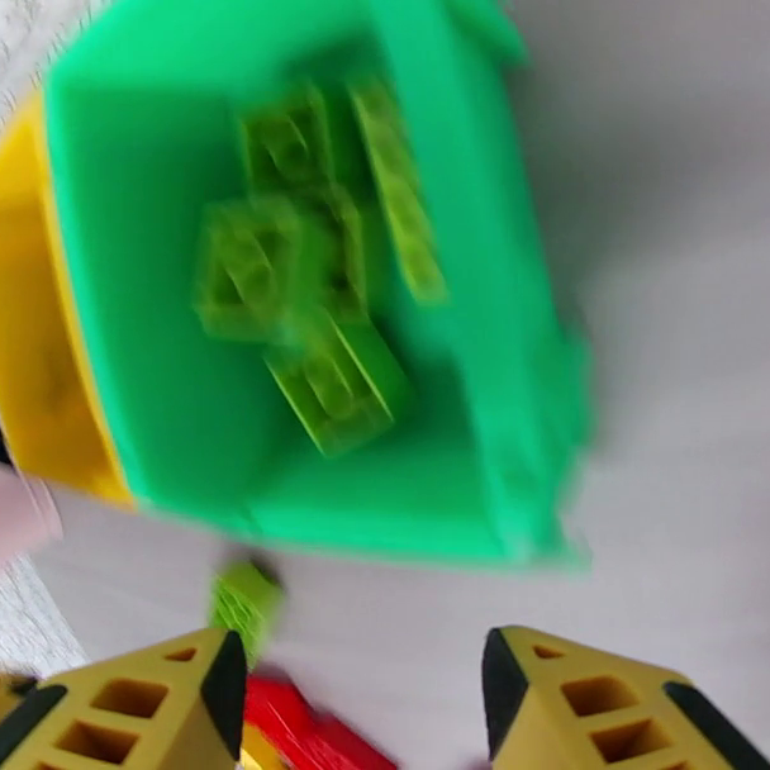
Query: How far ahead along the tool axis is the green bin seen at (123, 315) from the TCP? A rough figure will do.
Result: The green bin seen at (123, 315) is 76 millimetres ahead.
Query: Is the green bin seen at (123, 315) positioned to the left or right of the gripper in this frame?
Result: Left, that's it.
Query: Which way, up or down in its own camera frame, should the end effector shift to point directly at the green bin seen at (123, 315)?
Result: I'd say up.
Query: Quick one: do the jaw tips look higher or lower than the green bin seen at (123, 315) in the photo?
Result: In the photo, the jaw tips appear lower than the green bin seen at (123, 315).
